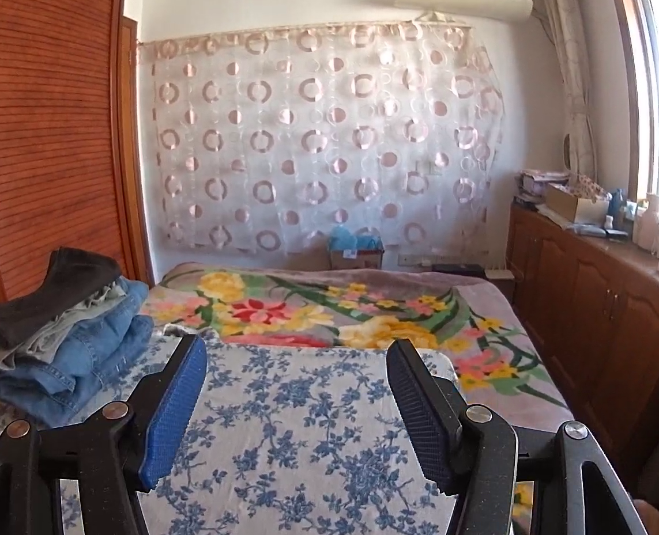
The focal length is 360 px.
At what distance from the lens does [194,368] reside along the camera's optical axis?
0.104 metres

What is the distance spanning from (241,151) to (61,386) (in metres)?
1.989

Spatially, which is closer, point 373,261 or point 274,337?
point 274,337

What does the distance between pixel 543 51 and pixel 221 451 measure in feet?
8.638

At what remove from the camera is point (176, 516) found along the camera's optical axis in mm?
265

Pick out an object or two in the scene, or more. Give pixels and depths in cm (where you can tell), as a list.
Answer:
- brown wooden wardrobe (17, 126): 67.4 cm
- wooden counter (622, 270)

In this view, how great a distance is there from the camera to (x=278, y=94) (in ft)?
6.454

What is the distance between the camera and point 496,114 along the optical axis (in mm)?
1888

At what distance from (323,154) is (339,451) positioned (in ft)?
6.345

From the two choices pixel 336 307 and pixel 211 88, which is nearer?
pixel 336 307

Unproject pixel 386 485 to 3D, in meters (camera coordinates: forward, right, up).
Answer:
(0.322, 0.065, -0.231)

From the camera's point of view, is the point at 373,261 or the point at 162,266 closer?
the point at 373,261

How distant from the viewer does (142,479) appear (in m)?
0.060

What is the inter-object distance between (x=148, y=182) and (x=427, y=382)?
2536 millimetres

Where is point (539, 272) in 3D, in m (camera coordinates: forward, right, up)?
(1.740, 1.178, -0.043)

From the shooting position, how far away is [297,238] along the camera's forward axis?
7.427 ft

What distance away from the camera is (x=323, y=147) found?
2069mm

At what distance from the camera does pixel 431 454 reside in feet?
0.251
